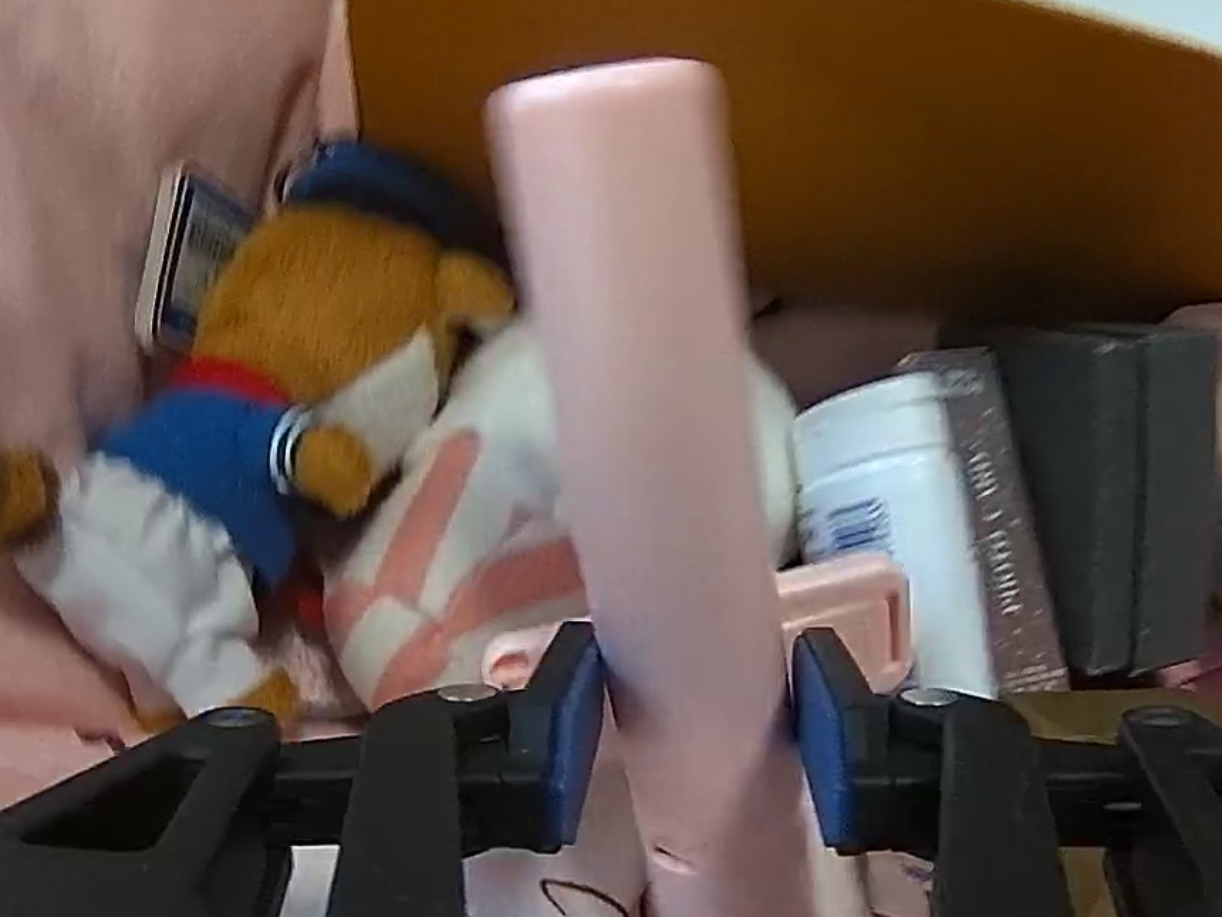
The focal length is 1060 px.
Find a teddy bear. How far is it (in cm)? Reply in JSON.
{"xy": [274, 388], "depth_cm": 19.7}
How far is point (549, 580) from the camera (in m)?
0.193
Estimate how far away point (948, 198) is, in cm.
24.8
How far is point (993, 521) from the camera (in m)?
0.223
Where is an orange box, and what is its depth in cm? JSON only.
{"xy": [928, 76], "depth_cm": 20.5}
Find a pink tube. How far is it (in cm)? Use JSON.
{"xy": [644, 360], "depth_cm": 11.3}
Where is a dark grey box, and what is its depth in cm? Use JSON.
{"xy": [1120, 488], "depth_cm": 22.2}
